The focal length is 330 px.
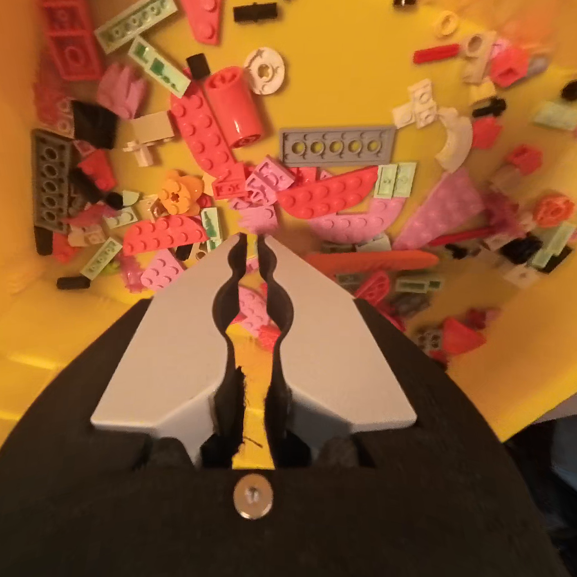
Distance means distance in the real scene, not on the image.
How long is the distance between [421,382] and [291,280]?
4.7 centimetres

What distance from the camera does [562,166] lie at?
0.16 m

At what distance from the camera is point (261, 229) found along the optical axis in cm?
16.4

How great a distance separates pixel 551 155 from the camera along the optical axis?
156 mm

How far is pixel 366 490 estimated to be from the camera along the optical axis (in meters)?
0.05

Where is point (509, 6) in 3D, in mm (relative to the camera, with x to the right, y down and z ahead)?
(67, -87, 104)

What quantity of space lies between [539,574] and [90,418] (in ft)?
0.25

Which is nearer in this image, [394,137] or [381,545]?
[381,545]

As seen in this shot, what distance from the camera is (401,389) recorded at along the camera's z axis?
0.07 metres

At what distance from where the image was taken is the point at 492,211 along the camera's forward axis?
0.545 ft

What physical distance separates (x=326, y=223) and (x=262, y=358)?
93 millimetres

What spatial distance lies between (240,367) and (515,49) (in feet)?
0.61

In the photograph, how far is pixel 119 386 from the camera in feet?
0.23

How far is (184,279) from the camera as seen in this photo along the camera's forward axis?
0.331 ft

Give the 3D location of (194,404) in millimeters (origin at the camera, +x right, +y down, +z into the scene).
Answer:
(-20, 24, 67)

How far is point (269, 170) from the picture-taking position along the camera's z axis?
0.461ft

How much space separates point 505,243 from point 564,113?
59mm

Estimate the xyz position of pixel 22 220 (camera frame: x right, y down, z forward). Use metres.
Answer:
(-0.130, -0.033, 0.145)

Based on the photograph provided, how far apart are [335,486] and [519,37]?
0.16m
